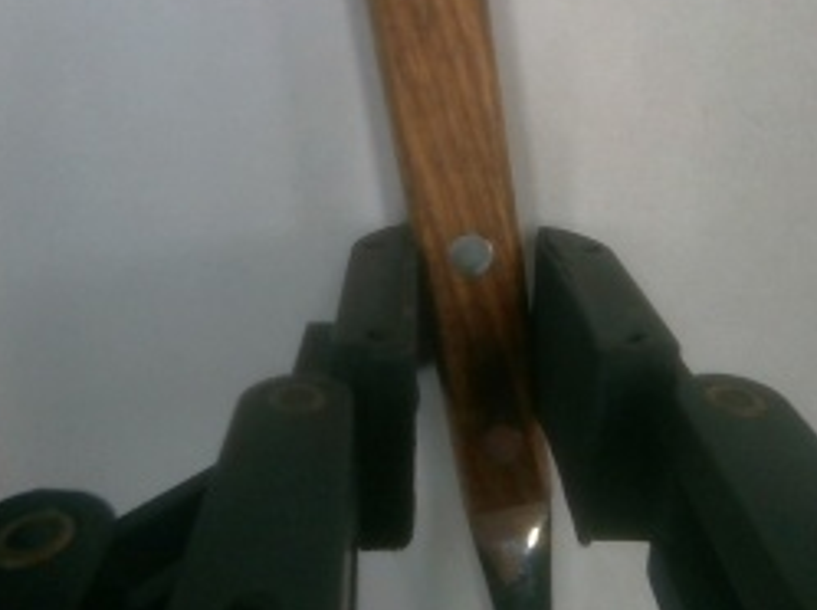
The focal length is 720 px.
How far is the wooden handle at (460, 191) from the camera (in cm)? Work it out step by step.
Physical size ≈ 1.2 cm
Edges: (408, 199), (509, 185)
Apparent size = √((509 − 408)² + (199 − 185)²) = 102 px
Distance = focal length × physical size ÷ apparent size = 720 × 1.2 ÷ 102 = 8.5 cm
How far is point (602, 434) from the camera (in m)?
0.072
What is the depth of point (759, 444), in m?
0.062
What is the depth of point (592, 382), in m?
0.072
